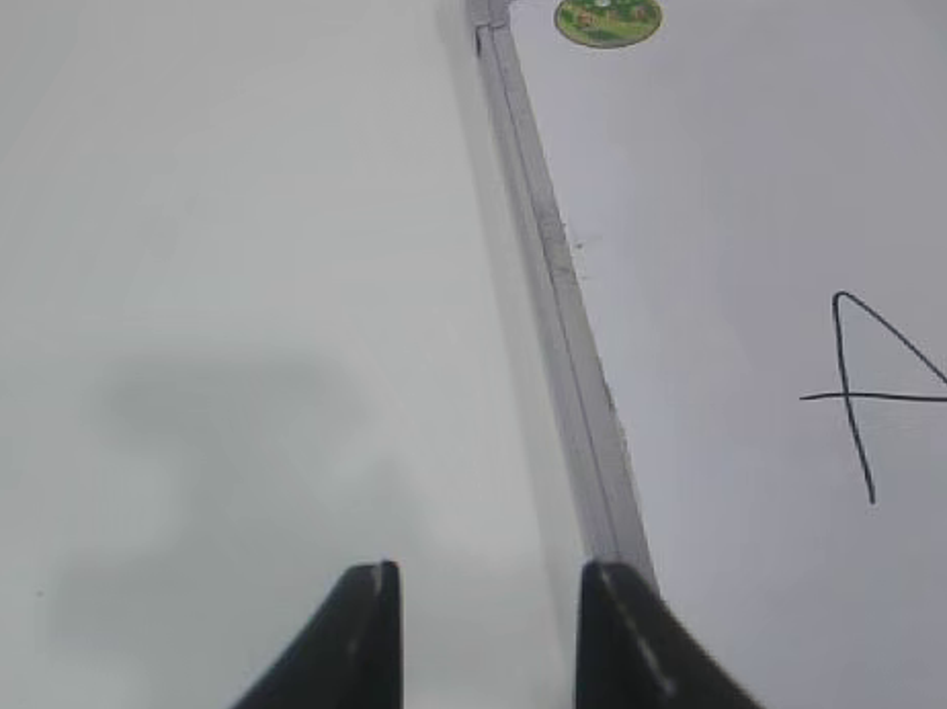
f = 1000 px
- the board at (718,220) L/R of the jaws: right
- jaw tips to the board at (718,220) forward along the tool axis (centimetres): 29.2
